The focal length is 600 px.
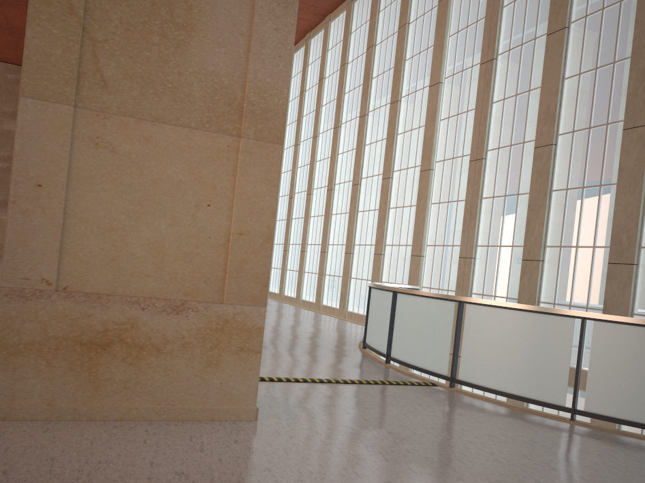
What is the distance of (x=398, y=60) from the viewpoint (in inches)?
1108

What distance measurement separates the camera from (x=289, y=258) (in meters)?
39.2

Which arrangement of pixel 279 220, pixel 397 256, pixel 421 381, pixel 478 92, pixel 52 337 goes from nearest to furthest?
pixel 52 337
pixel 421 381
pixel 478 92
pixel 397 256
pixel 279 220

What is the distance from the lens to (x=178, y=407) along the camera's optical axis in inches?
282

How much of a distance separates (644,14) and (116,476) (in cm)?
1664

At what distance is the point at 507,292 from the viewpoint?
63.7ft

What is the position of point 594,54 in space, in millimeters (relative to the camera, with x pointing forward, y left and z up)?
(17411, -7694, 5266)

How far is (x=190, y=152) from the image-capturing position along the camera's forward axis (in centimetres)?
729

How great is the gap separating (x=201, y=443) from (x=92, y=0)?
199 inches

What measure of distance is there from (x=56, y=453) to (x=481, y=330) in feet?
25.0

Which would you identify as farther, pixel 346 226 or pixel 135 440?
pixel 346 226

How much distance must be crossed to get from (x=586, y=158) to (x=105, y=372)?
14.8 m

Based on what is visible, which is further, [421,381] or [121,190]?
[421,381]

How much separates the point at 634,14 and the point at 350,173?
675 inches

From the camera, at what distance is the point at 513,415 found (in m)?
9.53

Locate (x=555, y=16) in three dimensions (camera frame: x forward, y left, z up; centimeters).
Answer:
(1888, -711, 686)

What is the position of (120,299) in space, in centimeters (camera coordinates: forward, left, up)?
(694, 234, -68)

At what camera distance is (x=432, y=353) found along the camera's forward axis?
11.9 m

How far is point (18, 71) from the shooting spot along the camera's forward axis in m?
54.8

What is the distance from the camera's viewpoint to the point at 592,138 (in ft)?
55.9

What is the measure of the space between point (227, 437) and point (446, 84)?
67.3 feet

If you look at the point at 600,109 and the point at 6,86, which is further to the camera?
the point at 6,86

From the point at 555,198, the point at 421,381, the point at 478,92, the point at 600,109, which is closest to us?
the point at 421,381
